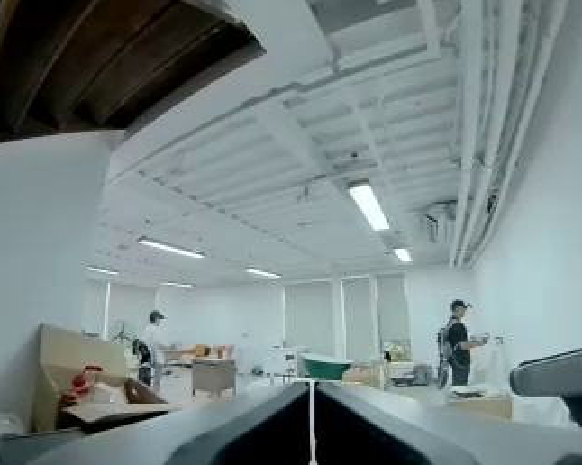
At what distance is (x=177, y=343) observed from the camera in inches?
199.02

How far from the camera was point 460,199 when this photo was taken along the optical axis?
2.303 m

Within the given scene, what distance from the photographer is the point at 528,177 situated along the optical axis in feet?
5.645

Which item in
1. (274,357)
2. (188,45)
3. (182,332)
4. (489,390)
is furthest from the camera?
(274,357)

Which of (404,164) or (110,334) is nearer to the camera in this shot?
(404,164)

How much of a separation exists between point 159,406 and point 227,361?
175.31 inches

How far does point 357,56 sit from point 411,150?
1.265 m

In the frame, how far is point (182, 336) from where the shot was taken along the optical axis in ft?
16.868

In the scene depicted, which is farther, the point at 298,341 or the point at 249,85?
the point at 298,341

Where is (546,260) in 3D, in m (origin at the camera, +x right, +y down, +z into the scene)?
(1.871, 0.171, 1.522)

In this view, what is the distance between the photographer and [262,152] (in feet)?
7.619

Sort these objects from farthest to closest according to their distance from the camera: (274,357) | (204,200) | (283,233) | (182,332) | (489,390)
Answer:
(274,357) > (182,332) > (283,233) > (204,200) > (489,390)

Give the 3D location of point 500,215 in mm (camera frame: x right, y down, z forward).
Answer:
(2337, -231, 2587)

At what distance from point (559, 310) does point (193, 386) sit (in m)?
5.752

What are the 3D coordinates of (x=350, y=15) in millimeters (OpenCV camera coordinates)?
(253, -990, 1051)

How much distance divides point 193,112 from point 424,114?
5.119 feet

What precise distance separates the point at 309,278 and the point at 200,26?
5302mm

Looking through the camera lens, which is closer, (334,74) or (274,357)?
(334,74)

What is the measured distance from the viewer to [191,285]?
532.0 cm

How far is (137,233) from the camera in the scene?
391.3 cm

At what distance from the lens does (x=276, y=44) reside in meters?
1.105

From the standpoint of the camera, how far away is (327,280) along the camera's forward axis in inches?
223.29

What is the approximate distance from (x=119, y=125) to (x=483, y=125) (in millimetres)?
2459
